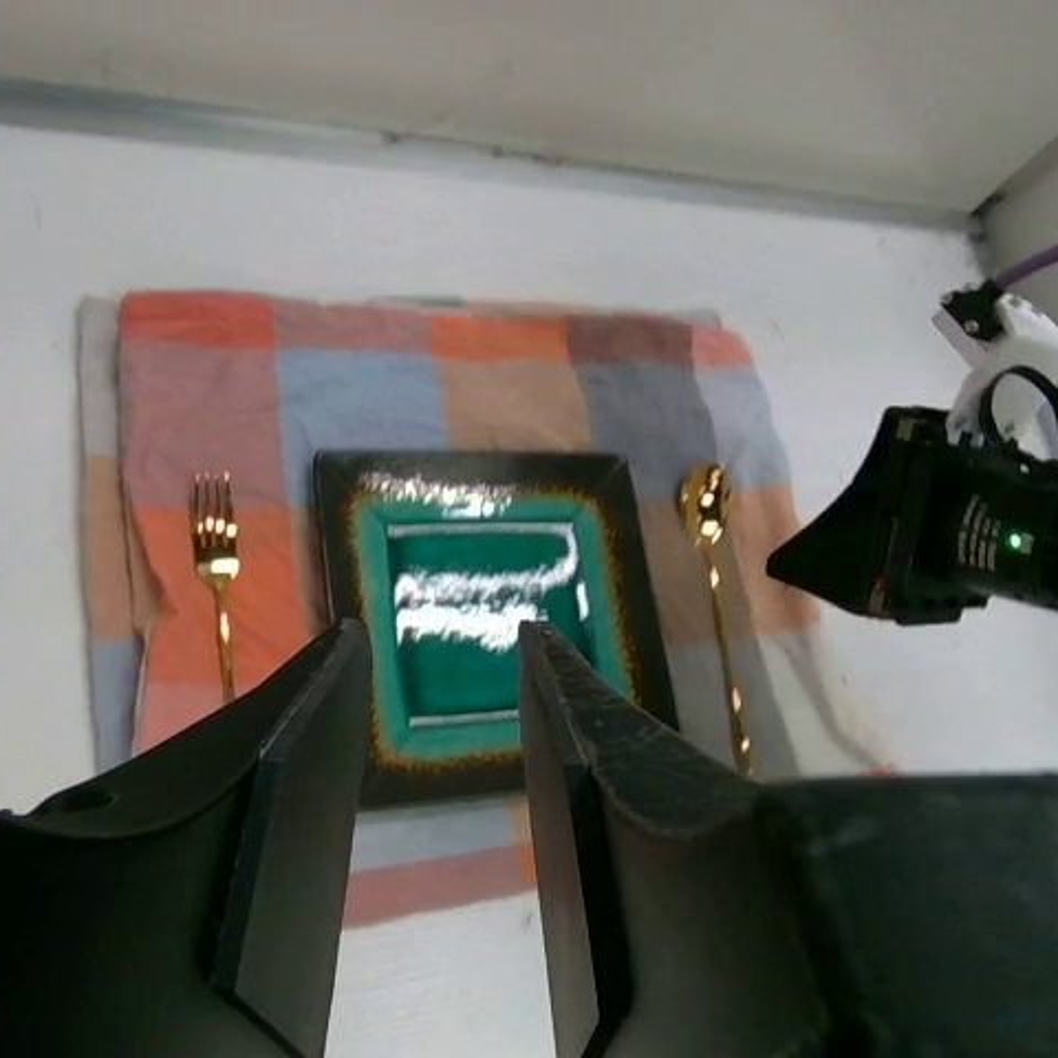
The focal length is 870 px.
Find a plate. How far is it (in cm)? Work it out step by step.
Location: (450, 549)
Opposite edges: (467, 452), (522, 774)
Size in pixels = sqrt((522 - 467)^2 + (774 - 452)^2) = 327 px
Actual size ≈ 19.7 cm
Distance from the camera = focal length * actual size / size in pixels = 870 * 19.7 / 327 = 52.4 cm
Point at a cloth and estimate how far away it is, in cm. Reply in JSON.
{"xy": [239, 384], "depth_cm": 51.1}
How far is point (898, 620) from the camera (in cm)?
39.9
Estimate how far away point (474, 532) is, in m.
0.532
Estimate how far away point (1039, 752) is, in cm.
63.3
